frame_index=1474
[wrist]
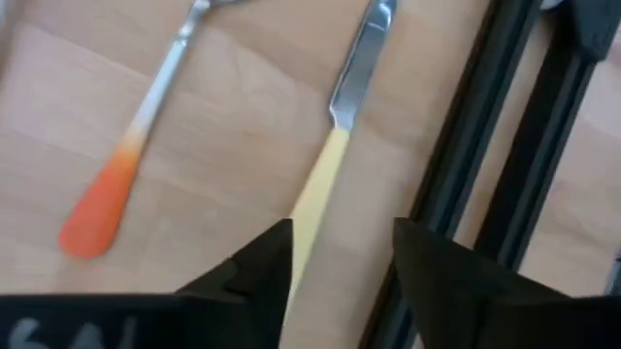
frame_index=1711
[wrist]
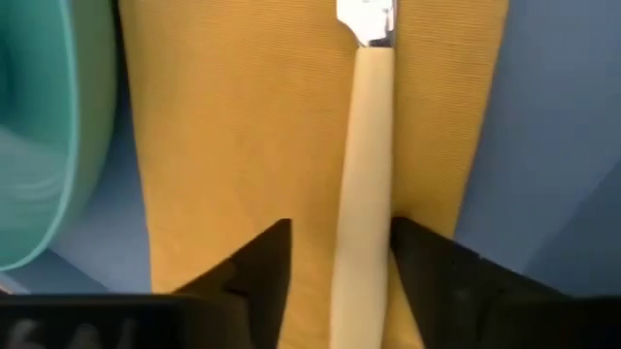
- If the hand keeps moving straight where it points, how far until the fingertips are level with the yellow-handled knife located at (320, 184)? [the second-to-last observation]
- Around 6.2 centimeters to go.
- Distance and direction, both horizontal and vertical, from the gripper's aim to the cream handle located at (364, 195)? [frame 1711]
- Go 0.4 centimeters right and 2.0 centimeters up.
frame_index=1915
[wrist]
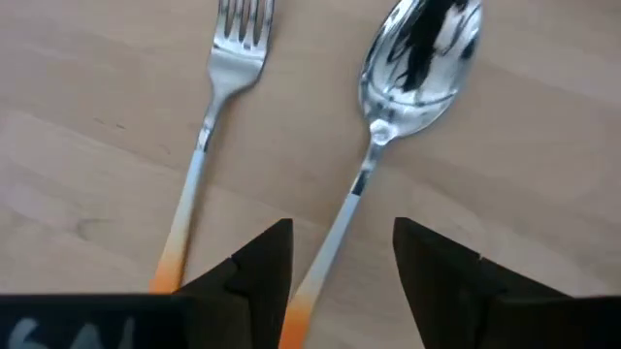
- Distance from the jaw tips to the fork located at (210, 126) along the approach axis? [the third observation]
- Around 4.5 centimeters forward.
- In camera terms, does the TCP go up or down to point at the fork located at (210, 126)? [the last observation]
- Head up to aim at the fork located at (210, 126).
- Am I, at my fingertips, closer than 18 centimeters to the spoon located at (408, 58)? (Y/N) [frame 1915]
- Y
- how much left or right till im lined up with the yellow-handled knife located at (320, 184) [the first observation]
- 0.6 centimeters left, roughly.
